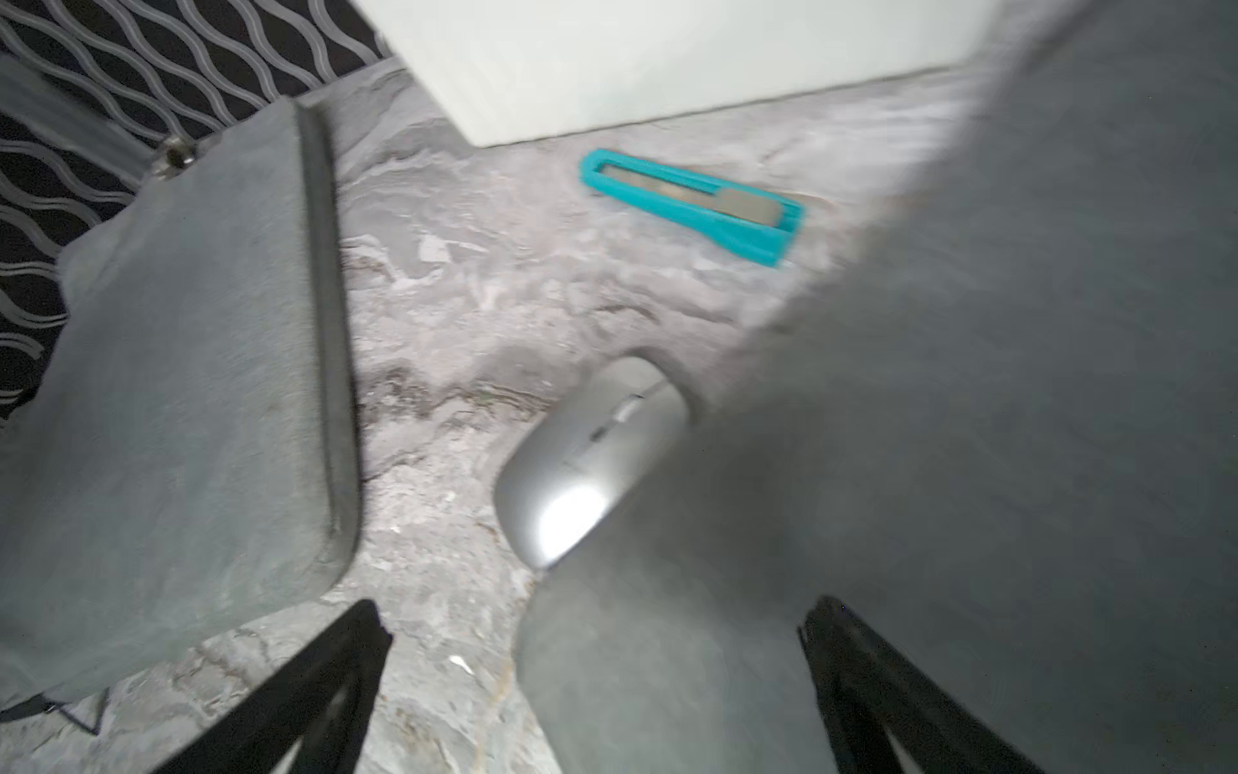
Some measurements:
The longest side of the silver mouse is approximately 10.5cm.
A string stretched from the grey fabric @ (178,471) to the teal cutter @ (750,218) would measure 38.9cm.
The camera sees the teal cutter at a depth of 21.8cm.
